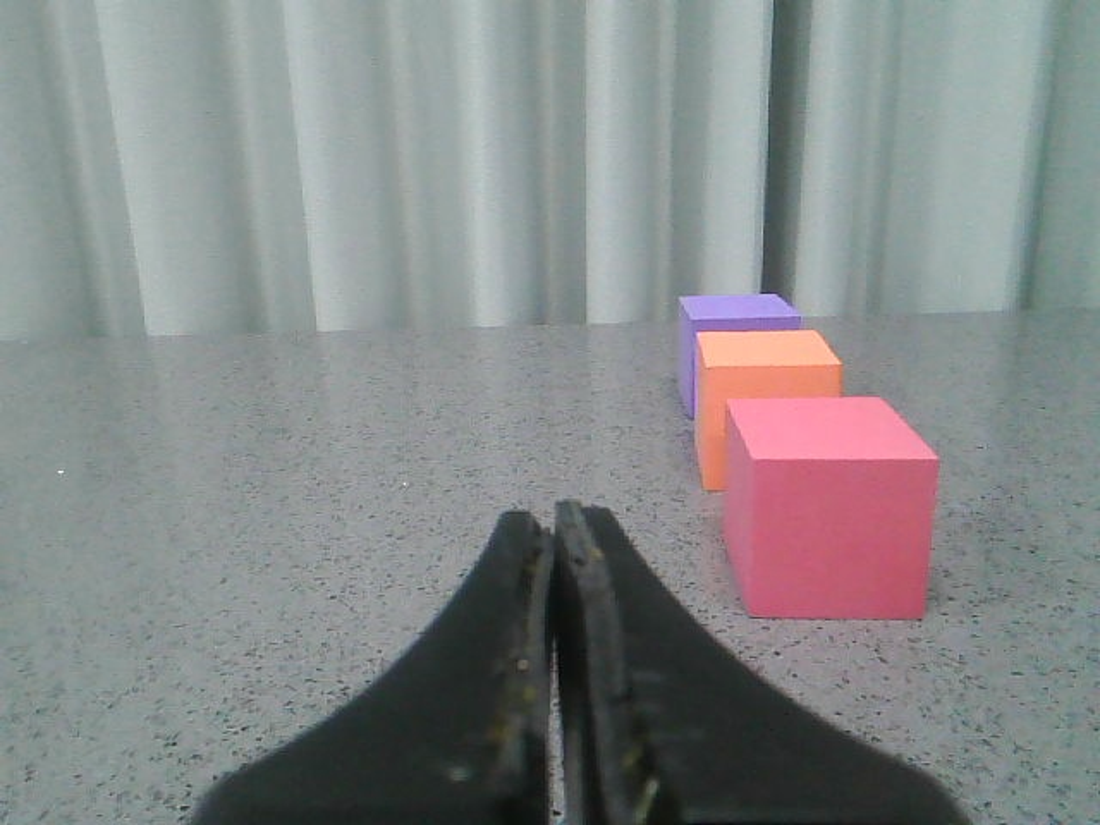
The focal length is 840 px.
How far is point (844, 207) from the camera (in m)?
0.691
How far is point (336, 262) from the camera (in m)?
0.696
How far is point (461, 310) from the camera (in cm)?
72.6
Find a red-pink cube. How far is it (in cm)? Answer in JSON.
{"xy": [831, 476], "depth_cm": 27.9}
